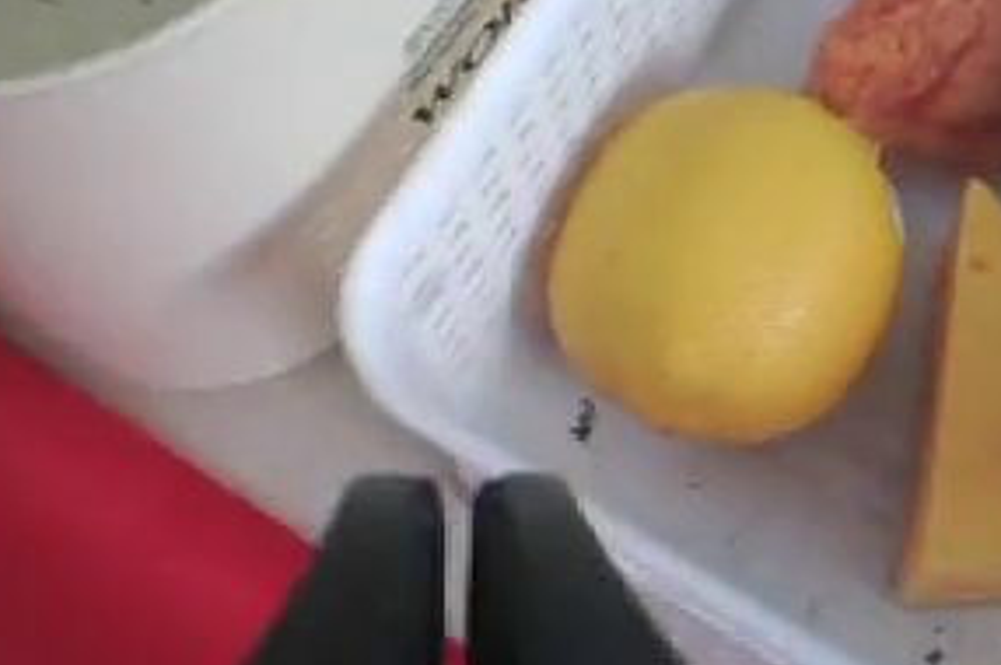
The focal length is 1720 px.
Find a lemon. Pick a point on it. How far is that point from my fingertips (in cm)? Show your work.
Where the fingertips would meet: at (469, 605), depth ≈ 12.0 cm
Lemon: at (729, 243), depth ≈ 27.7 cm
Ahead = object depth - fingertip depth = 27.7 - 12.0 = 15.7 cm
Right of the fingertips ≈ 4.4 cm
Down from the fingertips ≈ -1.4 cm
Distance = sqrt(ahead^2 + right^2 + down^2) = sqrt(15.7^2 + 4.4^2 + (-1.4)^2) = 16.4 cm
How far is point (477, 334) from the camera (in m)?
0.297
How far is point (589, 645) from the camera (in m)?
0.091
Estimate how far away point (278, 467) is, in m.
0.321
